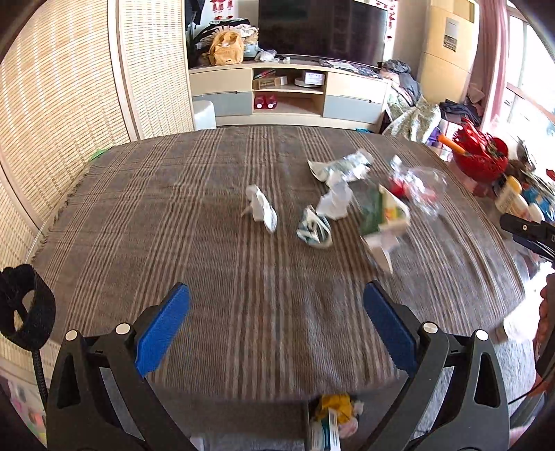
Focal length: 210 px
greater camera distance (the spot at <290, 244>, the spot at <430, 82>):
The spot at <430, 82>
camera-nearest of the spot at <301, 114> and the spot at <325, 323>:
The spot at <325, 323>
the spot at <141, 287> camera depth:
21.1cm
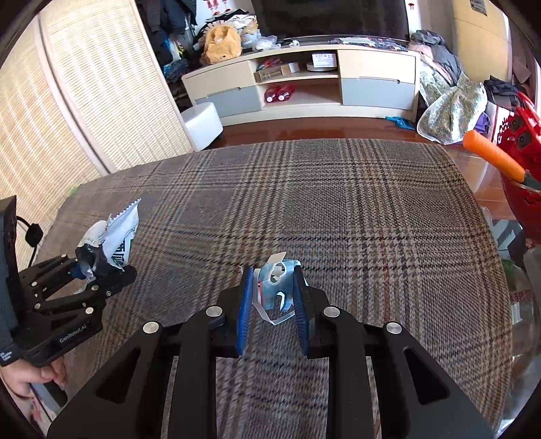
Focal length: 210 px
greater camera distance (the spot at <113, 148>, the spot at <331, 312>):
The spot at <113, 148>
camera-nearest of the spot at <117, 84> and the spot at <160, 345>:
The spot at <160, 345>
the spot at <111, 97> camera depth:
51.4cm
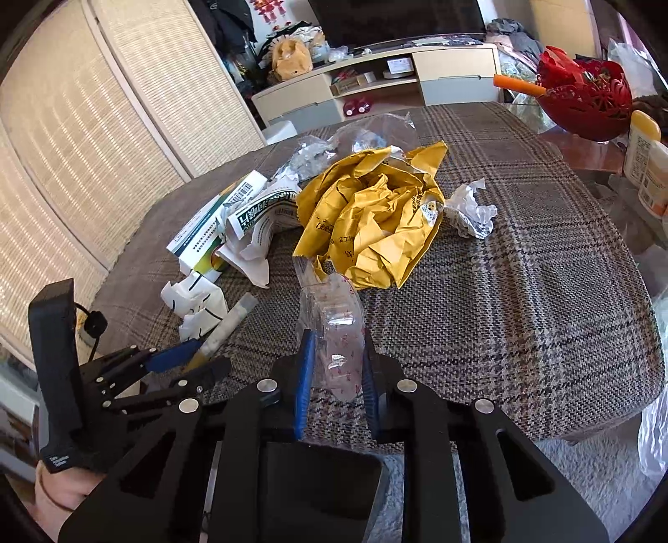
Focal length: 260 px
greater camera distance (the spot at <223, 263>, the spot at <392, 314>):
The spot at <223, 263>
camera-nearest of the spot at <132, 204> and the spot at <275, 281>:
The spot at <275, 281>
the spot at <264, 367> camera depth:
18.3cm
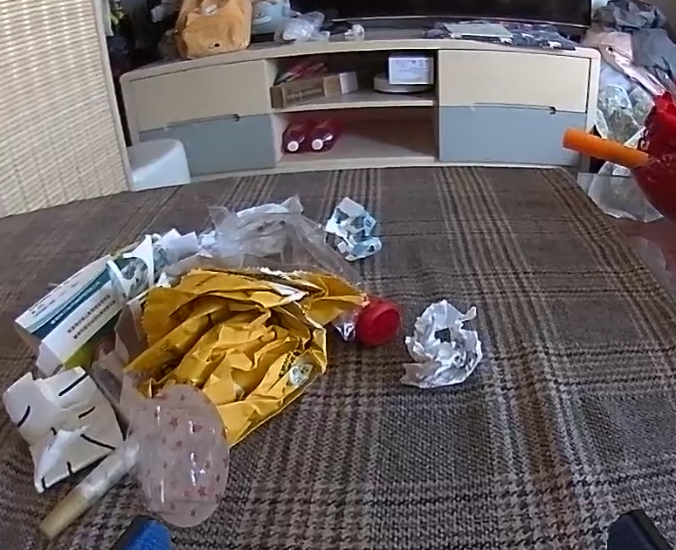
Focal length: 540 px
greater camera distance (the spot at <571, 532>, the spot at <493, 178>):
The spot at <493, 178>
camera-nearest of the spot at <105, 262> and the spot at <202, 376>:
The spot at <202, 376>
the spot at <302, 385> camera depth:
29.6cm
